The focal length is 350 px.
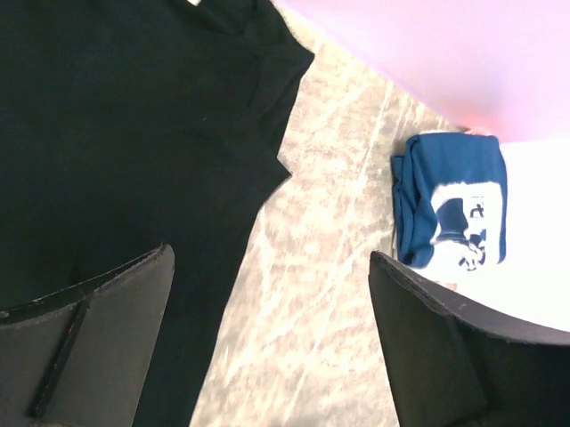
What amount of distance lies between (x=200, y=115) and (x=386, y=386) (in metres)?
0.509

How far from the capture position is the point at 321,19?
38.4 centimetres

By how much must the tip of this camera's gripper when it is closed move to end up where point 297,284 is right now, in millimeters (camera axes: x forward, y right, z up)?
(264, 22, -63)

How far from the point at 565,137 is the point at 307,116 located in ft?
1.758

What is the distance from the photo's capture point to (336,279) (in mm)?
459

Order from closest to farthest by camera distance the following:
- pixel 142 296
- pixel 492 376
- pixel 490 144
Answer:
1. pixel 492 376
2. pixel 142 296
3. pixel 490 144

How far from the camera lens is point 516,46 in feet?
1.255

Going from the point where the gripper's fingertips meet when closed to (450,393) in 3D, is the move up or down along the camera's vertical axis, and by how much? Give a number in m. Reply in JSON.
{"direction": "down", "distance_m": 0.021}

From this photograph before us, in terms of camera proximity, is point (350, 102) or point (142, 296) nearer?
point (142, 296)

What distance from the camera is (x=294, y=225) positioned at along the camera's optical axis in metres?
0.404

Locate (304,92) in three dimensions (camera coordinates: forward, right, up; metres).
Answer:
(0.397, 0.023, 0.140)

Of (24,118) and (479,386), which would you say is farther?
(24,118)

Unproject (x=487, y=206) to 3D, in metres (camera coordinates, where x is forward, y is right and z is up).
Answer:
(0.557, 0.329, 0.014)

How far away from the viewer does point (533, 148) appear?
670mm

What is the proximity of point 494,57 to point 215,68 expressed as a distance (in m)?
0.330

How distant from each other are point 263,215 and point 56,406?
0.990 ft

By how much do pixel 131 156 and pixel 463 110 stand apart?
0.535 m

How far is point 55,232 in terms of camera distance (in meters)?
0.249

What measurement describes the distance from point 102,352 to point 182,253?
22.2 cm

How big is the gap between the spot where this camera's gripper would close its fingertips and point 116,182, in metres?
0.181

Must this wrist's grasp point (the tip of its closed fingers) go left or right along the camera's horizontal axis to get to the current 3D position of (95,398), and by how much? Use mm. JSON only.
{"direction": "left", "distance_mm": 43}

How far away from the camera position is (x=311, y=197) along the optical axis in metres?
0.418

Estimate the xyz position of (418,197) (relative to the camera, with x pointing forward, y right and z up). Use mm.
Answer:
(507, 196, 26)

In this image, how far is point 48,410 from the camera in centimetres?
7.5

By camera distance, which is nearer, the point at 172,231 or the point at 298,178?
the point at 172,231

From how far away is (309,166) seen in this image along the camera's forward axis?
412 mm

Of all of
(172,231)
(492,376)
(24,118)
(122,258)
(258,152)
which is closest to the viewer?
(492,376)
